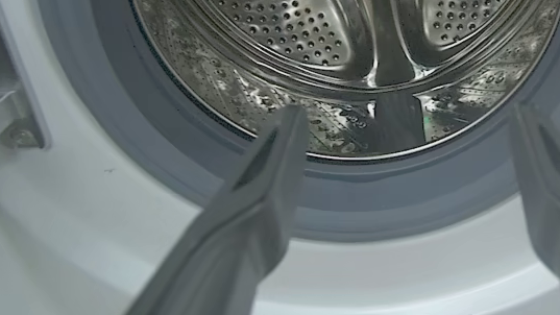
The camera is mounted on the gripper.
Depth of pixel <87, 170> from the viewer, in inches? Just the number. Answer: 14.8
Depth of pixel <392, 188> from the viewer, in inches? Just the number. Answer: 15.1
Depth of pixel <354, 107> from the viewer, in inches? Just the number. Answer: 27.7
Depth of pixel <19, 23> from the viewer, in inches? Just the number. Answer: 12.6
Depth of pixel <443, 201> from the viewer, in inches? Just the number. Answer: 13.7
